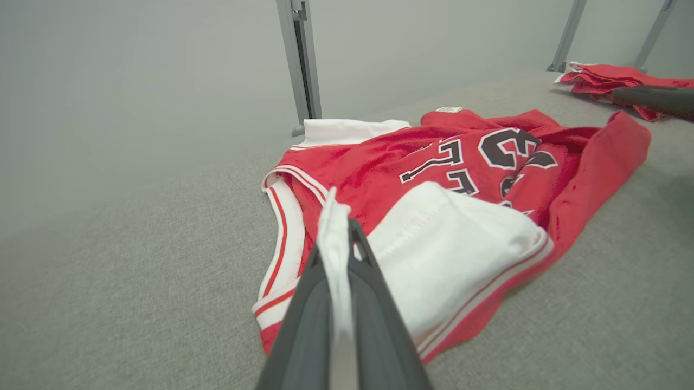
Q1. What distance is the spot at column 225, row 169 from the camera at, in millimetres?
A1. around 333 millimetres

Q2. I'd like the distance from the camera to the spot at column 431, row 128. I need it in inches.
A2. around 11.0 inches

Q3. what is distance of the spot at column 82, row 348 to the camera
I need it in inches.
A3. around 6.5 inches

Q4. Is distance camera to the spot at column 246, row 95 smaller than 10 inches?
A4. no

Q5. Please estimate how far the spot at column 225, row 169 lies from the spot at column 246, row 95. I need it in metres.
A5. around 0.353 metres

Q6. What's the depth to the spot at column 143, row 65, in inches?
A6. around 19.2 inches

